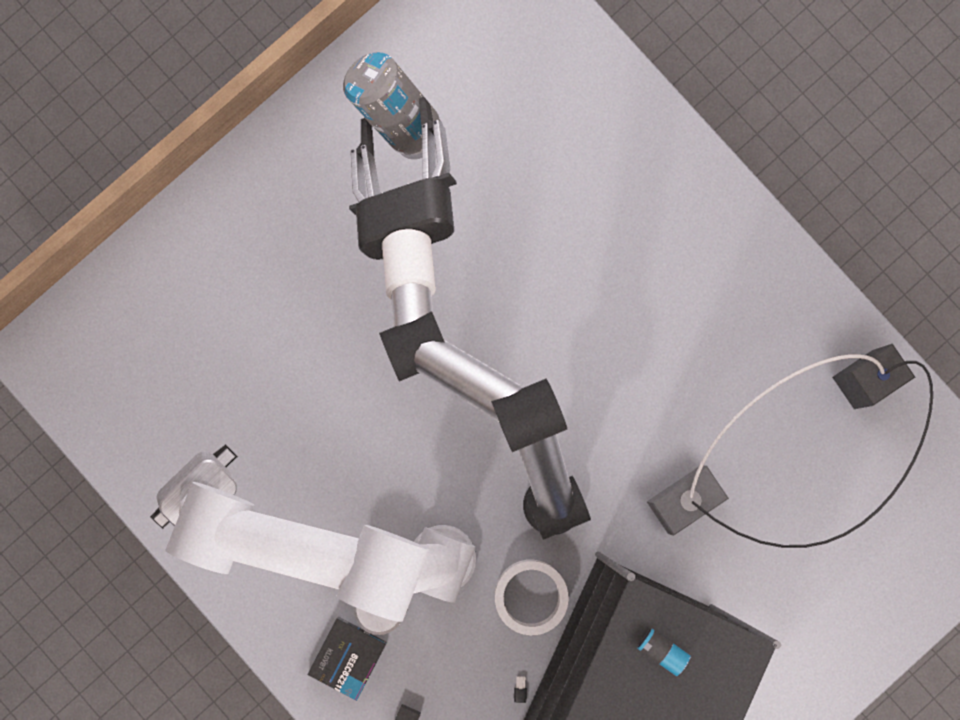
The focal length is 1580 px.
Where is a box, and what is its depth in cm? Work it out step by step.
Location: (347, 658)
Edges: (332, 687), (362, 629)
Size in the image = sqrt((362 - 332)**2 + (687 - 629)**2) = 65 px
Physical size ~ 8.6 cm
Depth = focal length * physical size / size in the image = 1580 * 8.6 / 65 = 209.0 cm
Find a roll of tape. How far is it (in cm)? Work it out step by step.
Location: (547, 622)
Edges: (531, 560), (531, 634)
Size in the image = 634 - 560 = 74 px
Physical size ~ 9.8 cm
Depth = focal length * physical size / size in the image = 1580 * 9.8 / 74 = 209.2 cm
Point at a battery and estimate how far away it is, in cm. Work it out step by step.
Location: (664, 652)
Edges: (643, 637), (684, 666)
Size in the image = sqrt((684 - 643)**2 + (666 - 637)**2) = 50 px
Physical size ~ 5.3 cm
Depth = focal length * physical size / size in the image = 1580 * 5.3 / 50 = 167.5 cm
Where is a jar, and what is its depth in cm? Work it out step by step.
Location: (387, 101)
Edges: (354, 62), (421, 135)
Size in the image = sqrt((421 - 354)**2 + (135 - 62)**2) = 99 px
Physical size ~ 12.3 cm
Depth = focal length * physical size / size in the image = 1580 * 12.3 / 99 = 196.3 cm
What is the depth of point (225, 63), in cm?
297.0
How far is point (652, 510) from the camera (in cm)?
215.4
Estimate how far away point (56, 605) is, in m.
2.896
